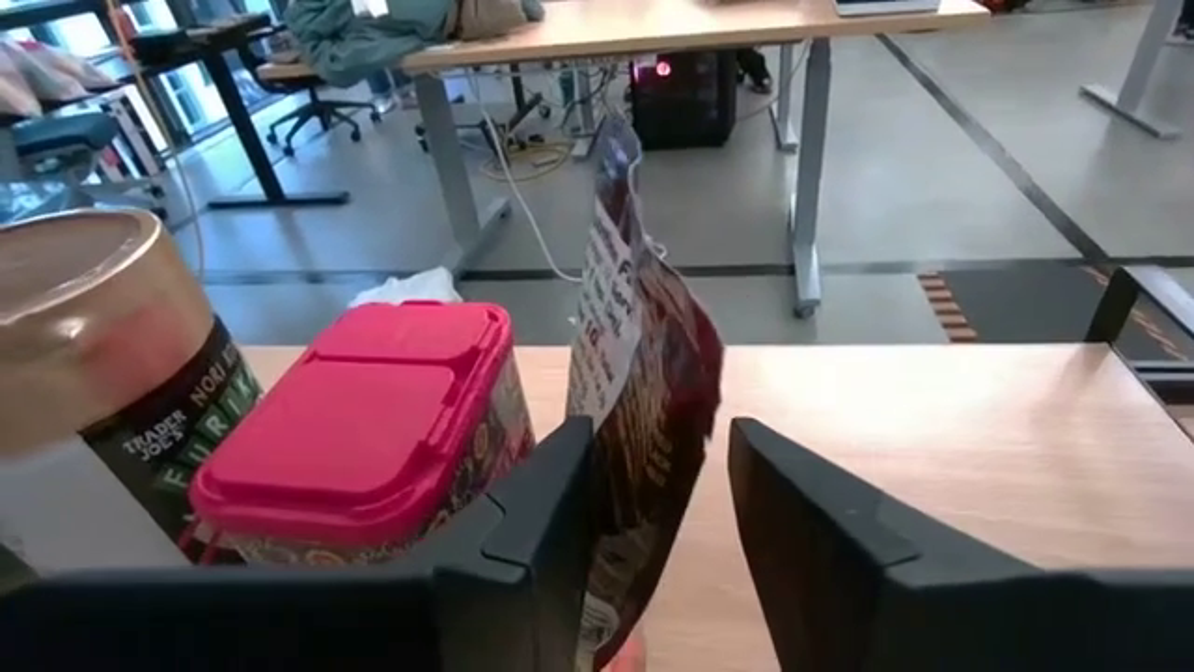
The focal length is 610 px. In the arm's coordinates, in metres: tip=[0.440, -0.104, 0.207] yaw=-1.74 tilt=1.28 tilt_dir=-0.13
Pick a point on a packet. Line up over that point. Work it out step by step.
Packet: at (642, 374)
Spot straight below the gripper: (667, 441)
Gap right in the image ≈ -0.003 m
Gap up in the image ≈ 0.000 m
Image right, in the arm's axes = (cos(yaw), sin(yaw)) = (cos(-1.74), sin(-1.74)) = (-0.168, -0.986)
Image up, in the arm's axes = (-sin(yaw), cos(yaw)) = (0.986, -0.168)
Move = gap right × image right + gap up × image up = -0.003 × (-0.168, -0.986) + 0.000 × (0.986, -0.168) = (0.001, 0.003) m
New position = tip + move = (0.440, -0.104) + (0.001, 0.003) = (0.441, -0.101) m
Distance to move = √(0.001² + 0.003²) = 0.003 m
Already lined up (within 0.02 m)? 0.003 < 0.02, so yes
